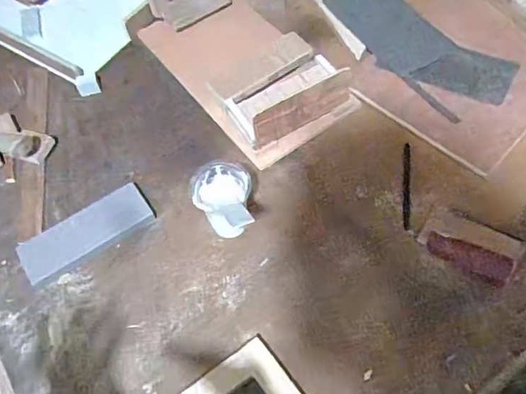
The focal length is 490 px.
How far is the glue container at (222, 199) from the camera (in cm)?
61.6
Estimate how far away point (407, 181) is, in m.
0.658
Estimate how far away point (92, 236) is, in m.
0.642
